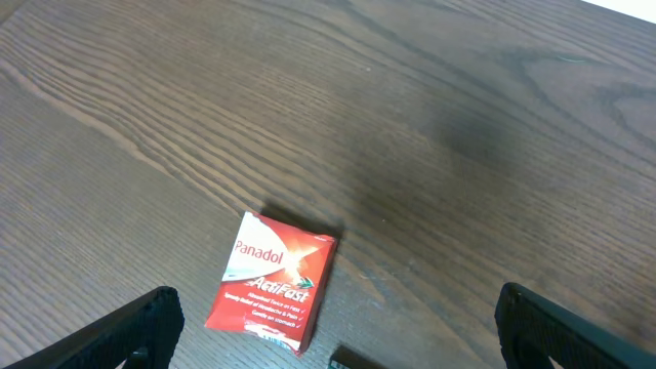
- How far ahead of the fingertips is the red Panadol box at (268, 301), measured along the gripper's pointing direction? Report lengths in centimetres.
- approximately 9.7 cm
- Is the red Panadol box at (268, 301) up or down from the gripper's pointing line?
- down
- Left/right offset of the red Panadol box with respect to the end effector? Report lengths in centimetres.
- 4.2 cm left
